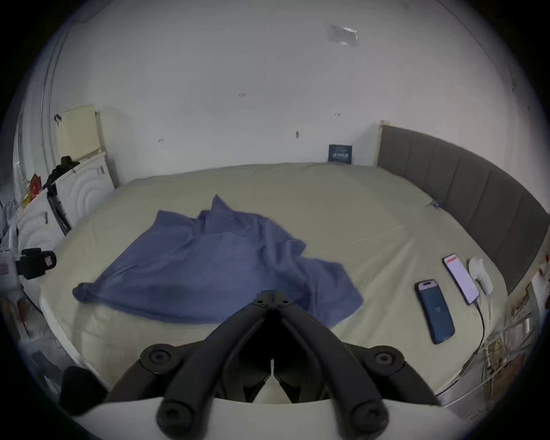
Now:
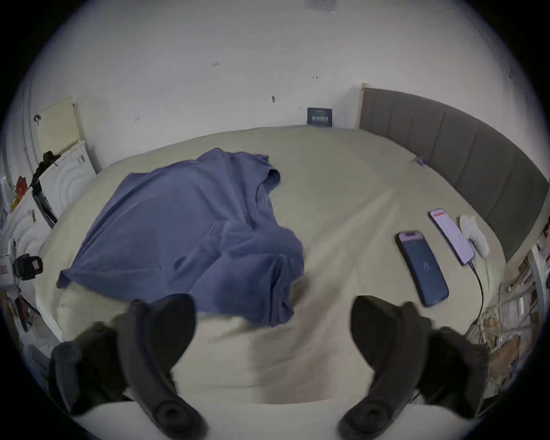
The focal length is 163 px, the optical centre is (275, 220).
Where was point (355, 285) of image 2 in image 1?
[383, 332]
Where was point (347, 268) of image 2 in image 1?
[378, 318]
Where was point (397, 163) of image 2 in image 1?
[415, 209]
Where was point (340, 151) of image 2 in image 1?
[364, 197]
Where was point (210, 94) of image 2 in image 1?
[236, 125]
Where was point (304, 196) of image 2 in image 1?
[339, 250]
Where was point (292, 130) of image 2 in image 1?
[315, 169]
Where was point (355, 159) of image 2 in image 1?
[379, 206]
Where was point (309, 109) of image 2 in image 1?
[331, 146]
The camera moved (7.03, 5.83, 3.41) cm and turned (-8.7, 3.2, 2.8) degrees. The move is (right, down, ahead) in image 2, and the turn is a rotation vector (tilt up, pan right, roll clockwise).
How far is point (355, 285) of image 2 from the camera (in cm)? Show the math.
Match in image 1: (383, 332)
Lens distortion: too large to triangulate
Depth by eye ≈ 19.7 cm
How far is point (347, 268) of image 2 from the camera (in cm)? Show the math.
Match in image 1: (378, 318)
Lens distortion: too large to triangulate
Depth by eye ≈ 21.6 cm
